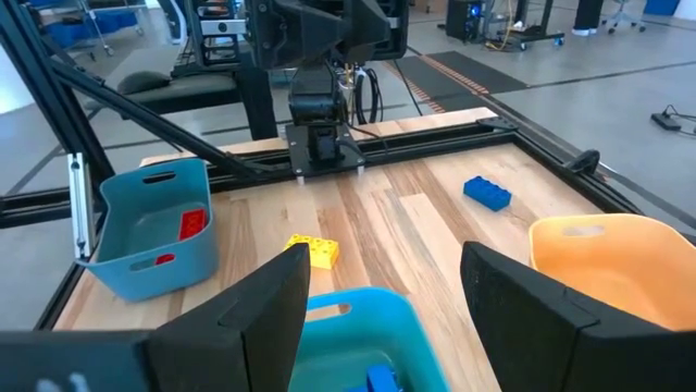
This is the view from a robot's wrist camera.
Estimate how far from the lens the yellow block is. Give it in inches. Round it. about 18 inches
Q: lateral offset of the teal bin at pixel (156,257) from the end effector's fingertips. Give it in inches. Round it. left: 9 inches
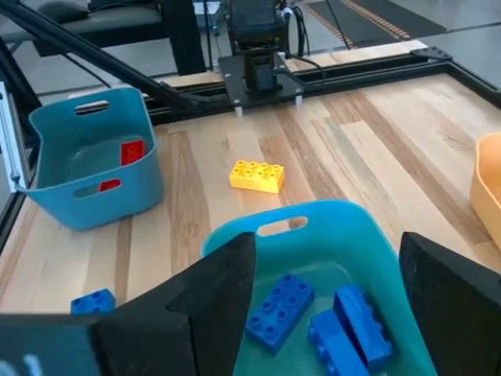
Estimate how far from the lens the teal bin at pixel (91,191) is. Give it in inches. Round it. about 14 inches
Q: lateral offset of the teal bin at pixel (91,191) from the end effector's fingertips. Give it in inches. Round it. left: 9 inches
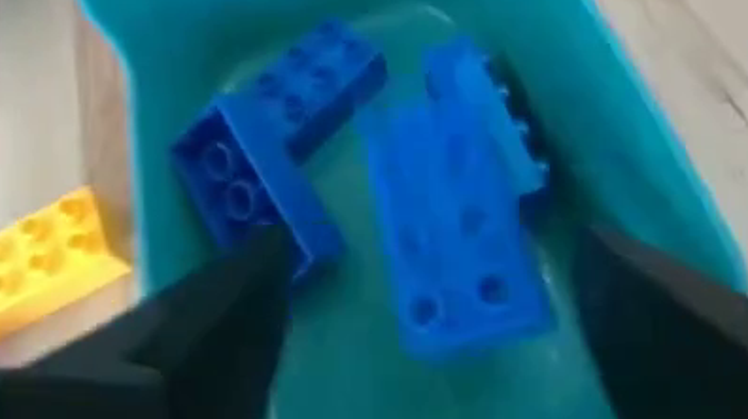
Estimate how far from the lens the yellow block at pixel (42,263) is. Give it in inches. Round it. about 9 inches
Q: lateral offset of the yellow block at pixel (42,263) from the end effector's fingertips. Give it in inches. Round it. left: 5 inches
